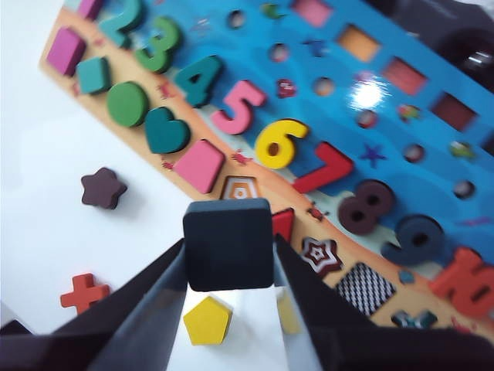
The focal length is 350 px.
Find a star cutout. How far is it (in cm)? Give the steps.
Location: (103, 189)
Opposite edges: (82, 183), (123, 192)
Size in the image = √((123 − 82)² + (192 − 183)²) = 42 px
True size ≈ 3.3 cm
Depth = focal length × true size ÷ size in the image = 350 × 3.3 ÷ 42 = 27.5 cm
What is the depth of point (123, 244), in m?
0.28
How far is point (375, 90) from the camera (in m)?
0.22
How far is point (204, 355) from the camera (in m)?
0.27
